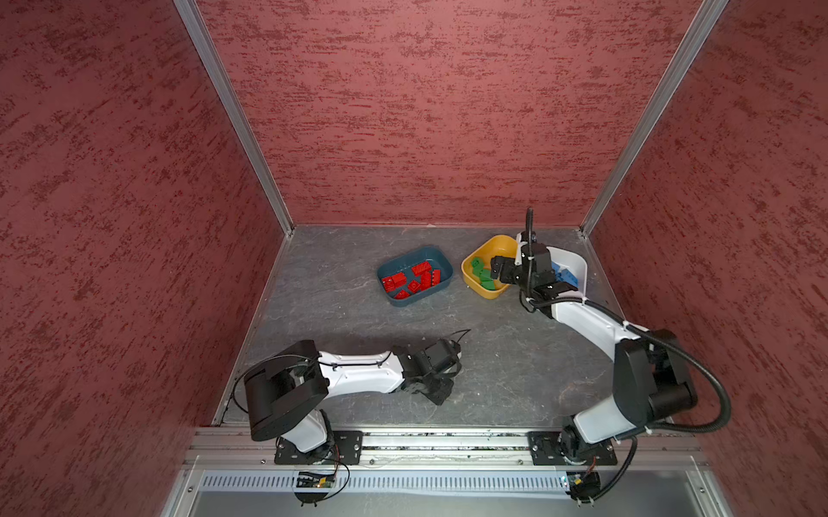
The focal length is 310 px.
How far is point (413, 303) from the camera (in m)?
1.013
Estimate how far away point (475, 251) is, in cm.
107.9
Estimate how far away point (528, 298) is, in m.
0.674
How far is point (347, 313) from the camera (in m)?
1.000
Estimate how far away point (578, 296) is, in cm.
62.1
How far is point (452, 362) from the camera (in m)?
0.677
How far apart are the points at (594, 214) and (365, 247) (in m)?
0.887
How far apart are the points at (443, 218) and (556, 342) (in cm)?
60.1
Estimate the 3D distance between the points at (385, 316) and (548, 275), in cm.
51.7
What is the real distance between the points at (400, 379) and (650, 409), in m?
0.393
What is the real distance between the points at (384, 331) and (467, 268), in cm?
35.5
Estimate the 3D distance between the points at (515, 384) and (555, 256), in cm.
46.2
